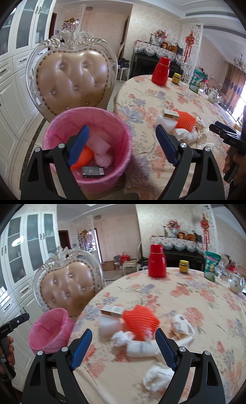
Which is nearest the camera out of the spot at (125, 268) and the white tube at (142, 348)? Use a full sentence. Depth-wise, of the spot at (125, 268) and the white tube at (142, 348), the nearer is the white tube at (142, 348).
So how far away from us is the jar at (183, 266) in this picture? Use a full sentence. The jar at (183, 266) sits 0.61 meters from the camera.
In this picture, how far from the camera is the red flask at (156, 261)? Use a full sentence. The depth at the red flask at (156, 261) is 0.55 meters.
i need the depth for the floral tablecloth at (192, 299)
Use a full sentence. The camera's distance to the floral tablecloth at (192, 299) comes out to 0.37 meters.
